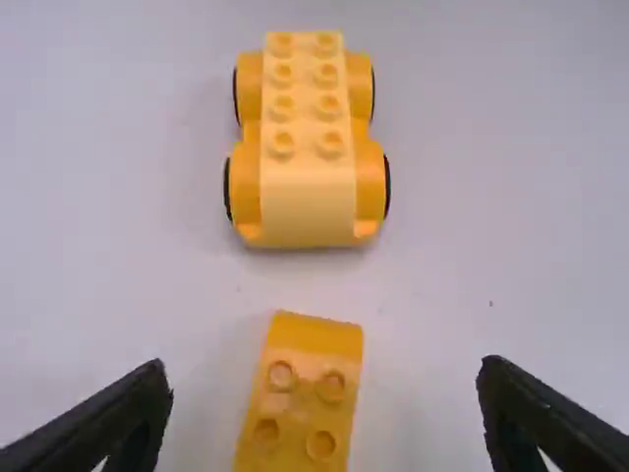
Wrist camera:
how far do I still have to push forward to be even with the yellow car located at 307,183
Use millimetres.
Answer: 54 millimetres
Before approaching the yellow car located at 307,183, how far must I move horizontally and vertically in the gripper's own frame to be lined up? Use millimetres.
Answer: left: 6 millimetres; up: 33 millimetres
